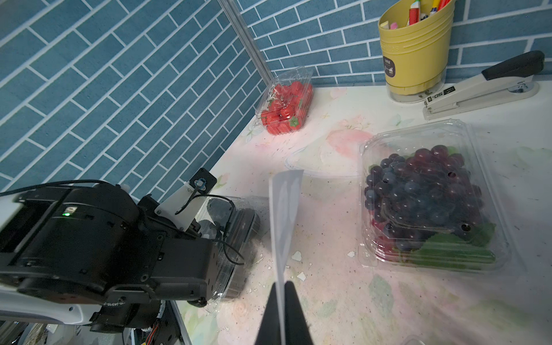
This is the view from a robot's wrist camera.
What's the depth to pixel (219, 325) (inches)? 14.7 in.
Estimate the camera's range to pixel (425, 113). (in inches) 15.6 in.
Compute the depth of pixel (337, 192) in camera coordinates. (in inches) 16.0 in.
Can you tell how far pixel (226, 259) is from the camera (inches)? 14.5 in.
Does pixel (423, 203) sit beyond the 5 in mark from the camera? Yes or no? Yes.
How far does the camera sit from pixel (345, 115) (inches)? 20.4 in.
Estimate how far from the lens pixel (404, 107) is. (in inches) 17.4 in.
